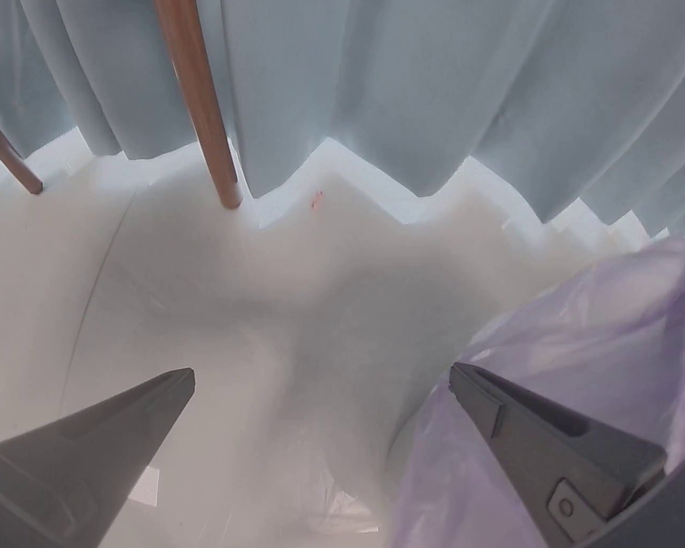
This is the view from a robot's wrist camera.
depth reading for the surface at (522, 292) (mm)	332
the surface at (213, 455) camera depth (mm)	211
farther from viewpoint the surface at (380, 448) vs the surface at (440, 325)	surface at (440, 325)
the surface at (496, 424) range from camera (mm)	72
